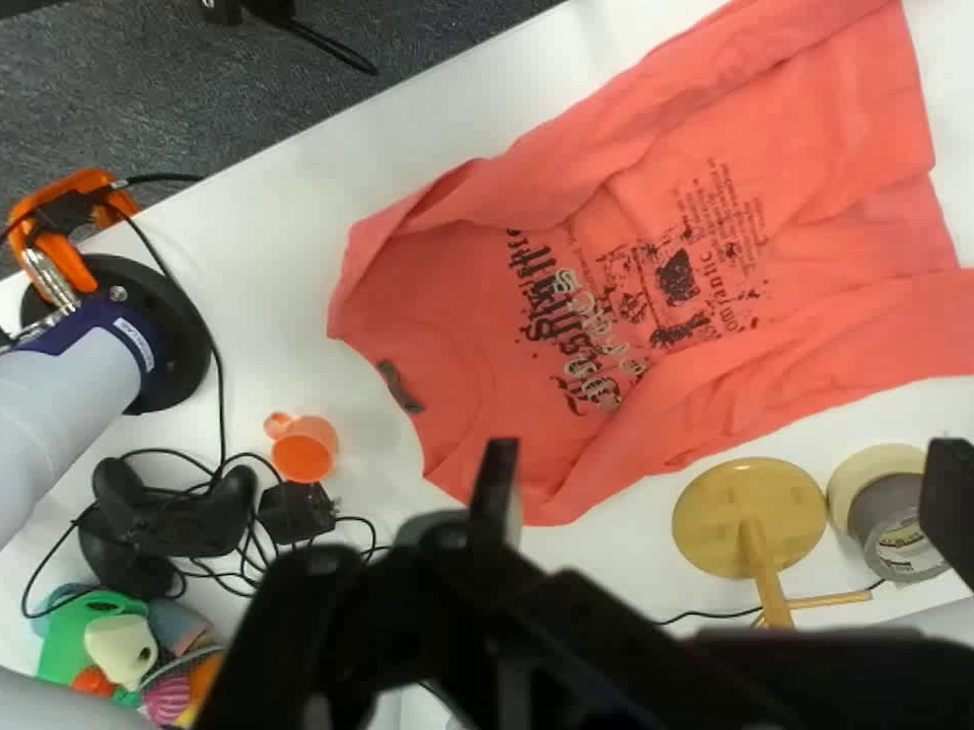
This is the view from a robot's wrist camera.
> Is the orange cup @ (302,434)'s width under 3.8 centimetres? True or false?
False.
